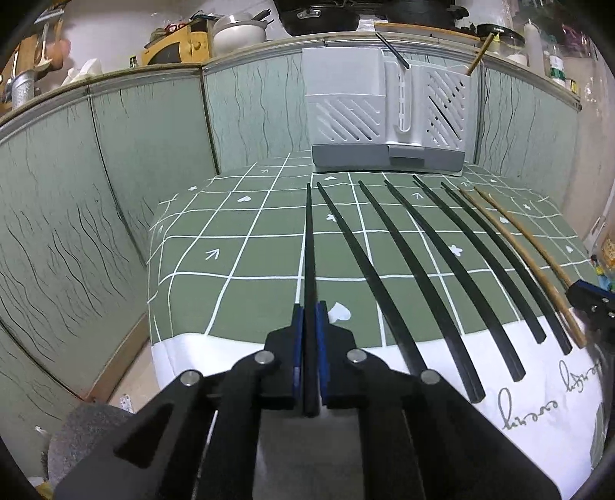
How far is the point at (270,449) from me, looking through this camera? In centimetres, please. A rough figure will do.
7 cm or so.
Estimate how far from the lens the point at (423,374) is. In centimetres, please. A rough figure will do.
6 cm or so.
Is the point at (310,287) farther from the camera than the green wall panels at pixel (115,184), or is it the other way around?
I think the green wall panels at pixel (115,184).
